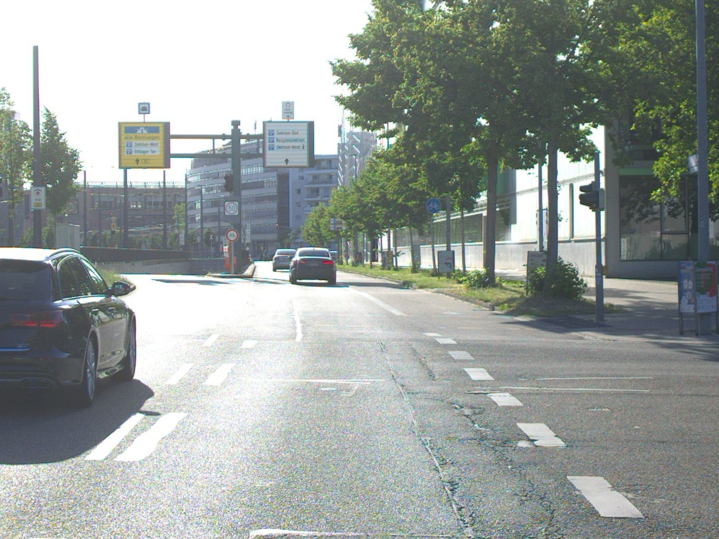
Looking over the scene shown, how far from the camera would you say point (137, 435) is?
1254cm

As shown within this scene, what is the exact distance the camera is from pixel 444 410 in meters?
14.7

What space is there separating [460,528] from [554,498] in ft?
3.95

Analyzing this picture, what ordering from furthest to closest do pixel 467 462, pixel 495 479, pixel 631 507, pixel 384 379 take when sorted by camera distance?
pixel 384 379
pixel 467 462
pixel 495 479
pixel 631 507

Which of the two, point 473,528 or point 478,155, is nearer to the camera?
point 473,528

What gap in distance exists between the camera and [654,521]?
8.99 meters

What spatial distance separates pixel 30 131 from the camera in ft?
191

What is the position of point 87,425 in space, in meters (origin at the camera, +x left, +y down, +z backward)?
(2.25, 1.28, -13.24)

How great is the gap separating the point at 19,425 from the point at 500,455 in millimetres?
4120

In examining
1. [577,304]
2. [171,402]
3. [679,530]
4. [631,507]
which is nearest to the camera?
[679,530]

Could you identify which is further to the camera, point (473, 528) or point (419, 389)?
point (419, 389)

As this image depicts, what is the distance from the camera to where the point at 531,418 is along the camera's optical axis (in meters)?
14.1

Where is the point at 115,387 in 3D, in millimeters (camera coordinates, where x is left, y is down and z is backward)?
(2533, 1214, -16642)

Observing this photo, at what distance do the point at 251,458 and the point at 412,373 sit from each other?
7.86 m

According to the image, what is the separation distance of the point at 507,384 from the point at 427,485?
7.34m

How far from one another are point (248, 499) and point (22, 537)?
1.70 m

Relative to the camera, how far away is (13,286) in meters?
13.1

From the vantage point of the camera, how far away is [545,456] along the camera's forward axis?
37.7 feet

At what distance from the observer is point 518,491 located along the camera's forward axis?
997 cm

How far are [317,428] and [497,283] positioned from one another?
114 feet

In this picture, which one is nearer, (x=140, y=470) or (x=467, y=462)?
(x=140, y=470)

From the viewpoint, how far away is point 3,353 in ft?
42.3

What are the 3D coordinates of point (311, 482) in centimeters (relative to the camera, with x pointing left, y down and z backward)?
(31, 134, -1016)
